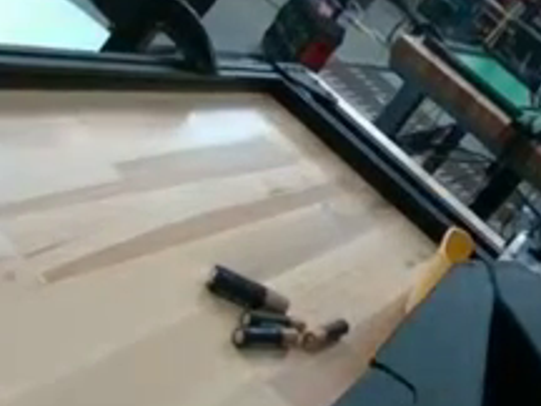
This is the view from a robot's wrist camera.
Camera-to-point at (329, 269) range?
From the lens, the point at (329, 269) is about 58.8cm away.
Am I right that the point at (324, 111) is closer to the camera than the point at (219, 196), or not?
No.
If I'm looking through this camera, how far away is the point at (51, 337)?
The camera sees the point at (51, 337) at a depth of 37.5cm.
